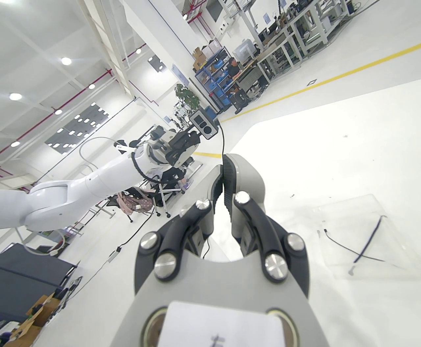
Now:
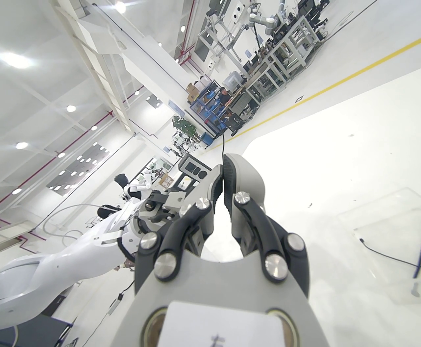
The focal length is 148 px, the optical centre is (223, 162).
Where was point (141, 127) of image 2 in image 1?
[142, 91]
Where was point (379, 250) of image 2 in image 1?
[336, 239]
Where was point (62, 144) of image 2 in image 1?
[59, 100]
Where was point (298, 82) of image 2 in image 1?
[315, 62]
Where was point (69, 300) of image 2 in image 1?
[72, 247]
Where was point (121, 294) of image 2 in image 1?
[119, 247]
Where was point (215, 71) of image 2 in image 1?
[227, 35]
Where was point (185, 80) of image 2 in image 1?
[193, 42]
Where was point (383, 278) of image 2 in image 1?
[333, 260]
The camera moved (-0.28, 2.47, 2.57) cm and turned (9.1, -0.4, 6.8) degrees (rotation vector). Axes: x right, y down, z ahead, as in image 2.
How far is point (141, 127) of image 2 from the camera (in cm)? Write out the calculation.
In image 1: (142, 91)
Lens distortion: small
Without the rotation = (142, 91) rotated by (-9.1, 0.4, -6.8) degrees = (142, 127)
Parallax in x = 142 - 141 = 1 px, too small to triangulate
Depth: about 640.4 cm
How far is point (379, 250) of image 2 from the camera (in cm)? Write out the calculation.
In image 1: (336, 239)
Lens distortion: small
Without the rotation = (336, 239) rotated by (-9.1, 0.4, -6.8) degrees = (359, 256)
Parallax in x = 359 - 379 = -20 px
Pixels from centre = 359 - 223 = 136 px
Depth = (focal length * move right - pixels from centre * move ahead) / parallax = (148 * (-0.28) - 136 * 2.57) / (-20) = (-41.44 - 349.52) / (-20) = -390.96 / (-20) = 19.5 cm
